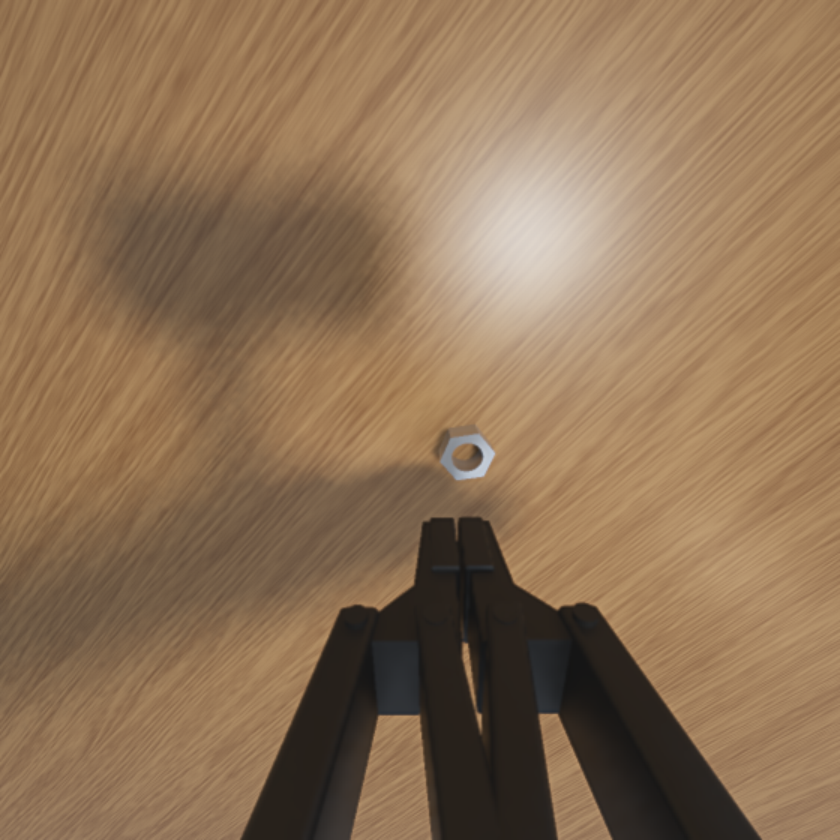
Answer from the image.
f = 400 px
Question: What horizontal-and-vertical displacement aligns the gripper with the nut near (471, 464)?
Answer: Right: 0.008 m, up: 0.009 m

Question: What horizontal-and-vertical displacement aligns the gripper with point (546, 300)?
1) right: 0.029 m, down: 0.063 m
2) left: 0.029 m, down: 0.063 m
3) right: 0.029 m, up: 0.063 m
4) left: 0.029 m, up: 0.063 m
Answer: 3

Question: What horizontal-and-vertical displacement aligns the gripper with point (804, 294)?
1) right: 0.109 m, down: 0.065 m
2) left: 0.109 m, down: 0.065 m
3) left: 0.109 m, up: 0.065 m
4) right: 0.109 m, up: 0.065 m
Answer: 4

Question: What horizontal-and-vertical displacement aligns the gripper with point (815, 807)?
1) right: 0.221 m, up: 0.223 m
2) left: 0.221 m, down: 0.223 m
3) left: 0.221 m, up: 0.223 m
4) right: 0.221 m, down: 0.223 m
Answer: 4

